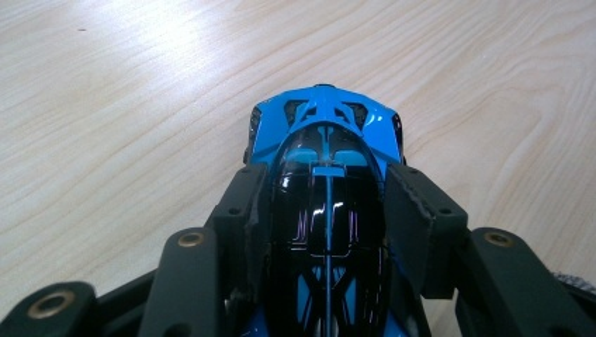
Between point (512, 86) and point (335, 292), which is nearer the lens?
point (335, 292)
Which one is closer up, the glossy blue-and-black toy car @ (324, 183) or point (575, 30)?
the glossy blue-and-black toy car @ (324, 183)
What depth does the camera see point (557, 194) at?
14.8 centimeters
